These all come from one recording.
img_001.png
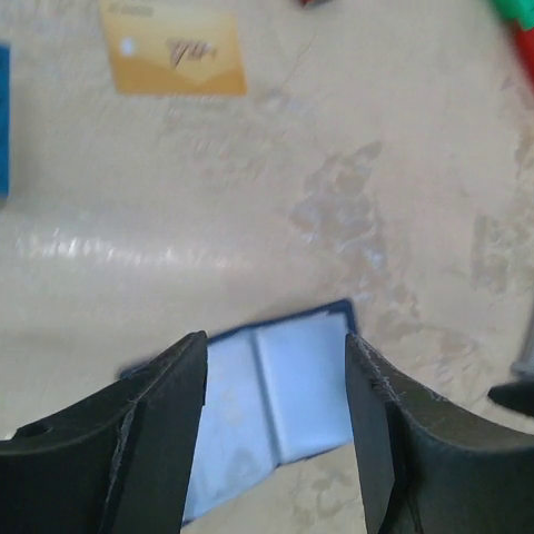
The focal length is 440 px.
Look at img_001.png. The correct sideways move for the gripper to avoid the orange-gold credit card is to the right.
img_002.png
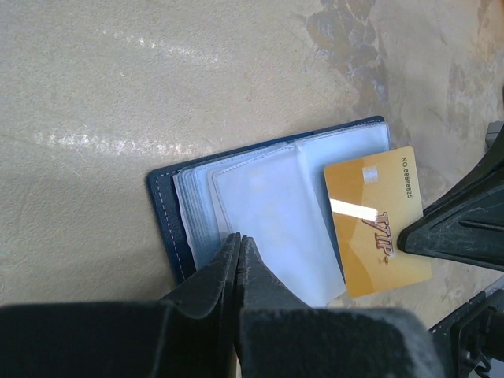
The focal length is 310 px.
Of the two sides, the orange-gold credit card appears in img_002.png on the right.
